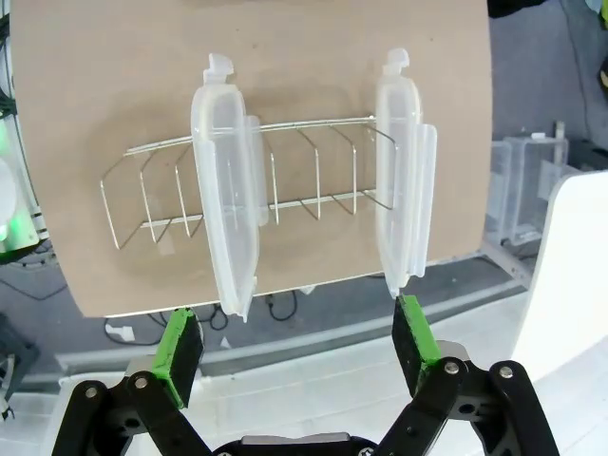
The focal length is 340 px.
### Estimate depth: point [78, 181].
33.7 centimetres

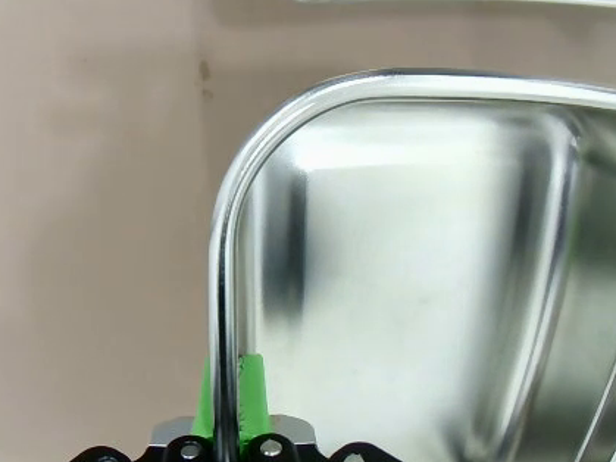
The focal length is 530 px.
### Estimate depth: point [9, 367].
32.3 centimetres

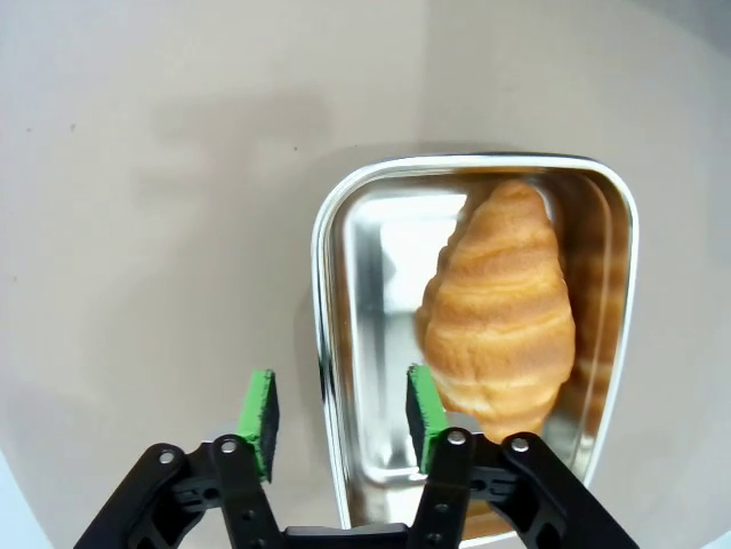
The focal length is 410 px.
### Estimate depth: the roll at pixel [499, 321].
16.2 centimetres

